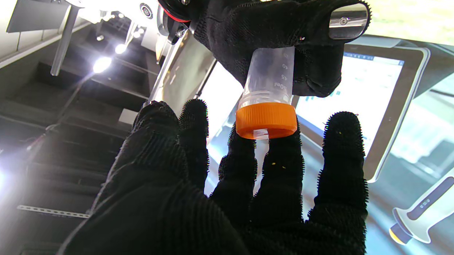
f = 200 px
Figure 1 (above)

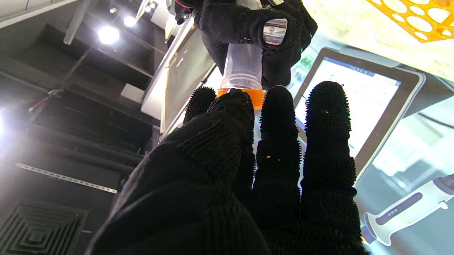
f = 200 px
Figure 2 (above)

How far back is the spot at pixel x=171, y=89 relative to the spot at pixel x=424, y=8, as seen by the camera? 1.70 metres, approximately.
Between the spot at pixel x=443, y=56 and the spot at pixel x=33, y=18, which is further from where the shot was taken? The spot at pixel x=33, y=18, by depth.
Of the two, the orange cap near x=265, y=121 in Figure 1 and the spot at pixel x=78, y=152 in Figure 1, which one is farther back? The more distant is the spot at pixel x=78, y=152 in Figure 1.
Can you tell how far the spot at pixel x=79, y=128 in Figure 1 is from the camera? It's about 2.99 metres away.
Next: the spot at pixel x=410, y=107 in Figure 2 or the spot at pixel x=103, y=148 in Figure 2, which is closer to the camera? The spot at pixel x=410, y=107 in Figure 2 is closest.
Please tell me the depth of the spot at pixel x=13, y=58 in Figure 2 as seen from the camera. The camera is 3.20 metres from the spot at pixel x=13, y=58 in Figure 2.
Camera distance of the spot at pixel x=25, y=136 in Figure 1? 2.47 metres or so.
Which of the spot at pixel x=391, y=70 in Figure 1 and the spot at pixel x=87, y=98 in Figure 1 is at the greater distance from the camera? The spot at pixel x=87, y=98 in Figure 1, I'd say.
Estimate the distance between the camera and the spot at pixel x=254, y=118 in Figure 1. 0.10 metres, roughly.
